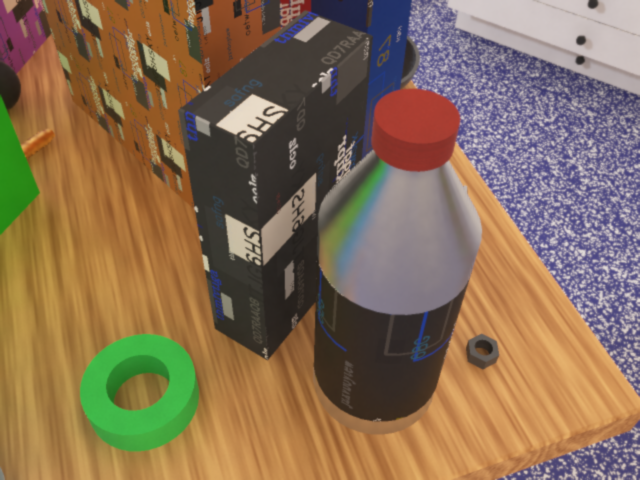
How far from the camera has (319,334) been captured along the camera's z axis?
0.325 meters

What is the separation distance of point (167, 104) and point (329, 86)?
139 mm

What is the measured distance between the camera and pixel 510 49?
2.202m

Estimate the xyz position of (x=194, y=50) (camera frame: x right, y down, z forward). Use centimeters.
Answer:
(-6.2, -9.4, 34.2)

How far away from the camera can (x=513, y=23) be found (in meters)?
2.027

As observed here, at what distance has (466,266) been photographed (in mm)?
268

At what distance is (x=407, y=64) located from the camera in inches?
21.36

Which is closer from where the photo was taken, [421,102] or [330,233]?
[421,102]

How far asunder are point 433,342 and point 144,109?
0.242 meters

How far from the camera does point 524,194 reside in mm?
1775

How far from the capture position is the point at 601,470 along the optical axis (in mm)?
1299

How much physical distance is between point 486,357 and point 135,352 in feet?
0.623

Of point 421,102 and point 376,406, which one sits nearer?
point 421,102

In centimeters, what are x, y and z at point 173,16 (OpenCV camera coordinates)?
(-7.2, -11.0, 34.0)

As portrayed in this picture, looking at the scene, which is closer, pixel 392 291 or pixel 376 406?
pixel 392 291

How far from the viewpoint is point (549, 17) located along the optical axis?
1.952 meters

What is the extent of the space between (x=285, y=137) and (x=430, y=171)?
0.224 ft
